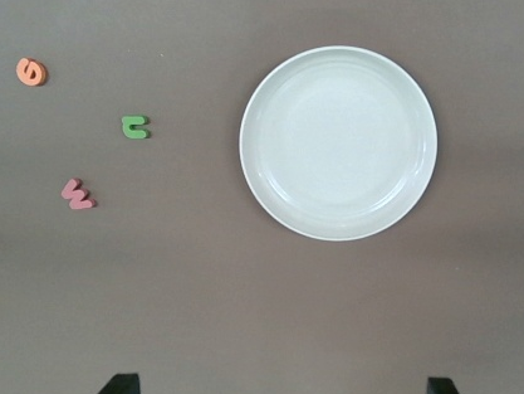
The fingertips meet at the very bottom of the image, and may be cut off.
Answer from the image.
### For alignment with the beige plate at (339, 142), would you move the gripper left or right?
right

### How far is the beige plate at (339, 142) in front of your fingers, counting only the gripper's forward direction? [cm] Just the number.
35.8

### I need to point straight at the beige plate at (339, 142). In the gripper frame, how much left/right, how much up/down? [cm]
3.5 right / 9.0 up

